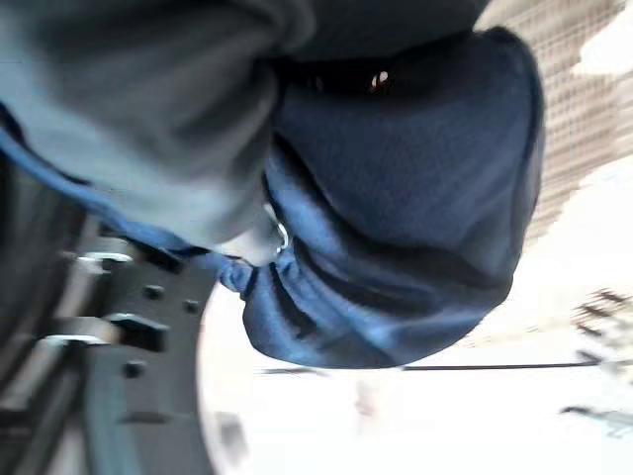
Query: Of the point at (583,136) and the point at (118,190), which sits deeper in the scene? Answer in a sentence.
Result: The point at (583,136), it's more distant.
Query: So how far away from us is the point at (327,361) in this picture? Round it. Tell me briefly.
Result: Looks like 5 inches.
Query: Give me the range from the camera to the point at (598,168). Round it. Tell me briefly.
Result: Maybe 11 inches.
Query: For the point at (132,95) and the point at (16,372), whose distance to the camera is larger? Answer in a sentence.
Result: That's the point at (16,372).
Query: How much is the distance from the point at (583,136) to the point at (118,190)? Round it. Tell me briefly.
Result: approx 14 inches
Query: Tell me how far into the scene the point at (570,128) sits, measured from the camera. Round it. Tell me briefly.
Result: Roughly 11 inches from the viewpoint.
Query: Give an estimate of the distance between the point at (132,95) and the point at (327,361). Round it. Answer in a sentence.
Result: The distance is about 4 inches.
